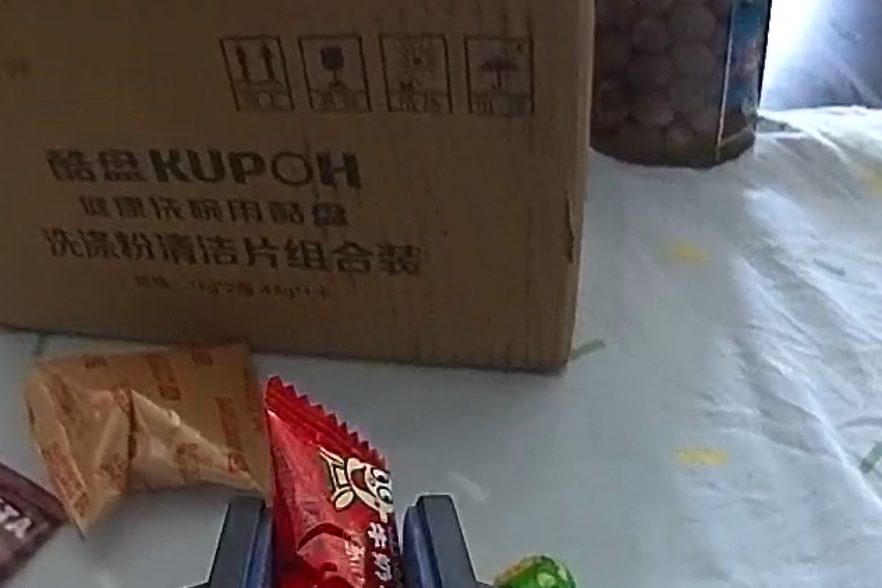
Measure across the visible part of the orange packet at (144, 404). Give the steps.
Real size: about 4.7 cm
Edge pixels: (134, 349), (160, 491)
Size in pixels = sqrt((160 - 134)^2 + (491 - 349)^2) = 144 px
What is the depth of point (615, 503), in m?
0.246
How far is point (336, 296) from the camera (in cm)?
28.0
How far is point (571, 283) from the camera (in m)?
0.257
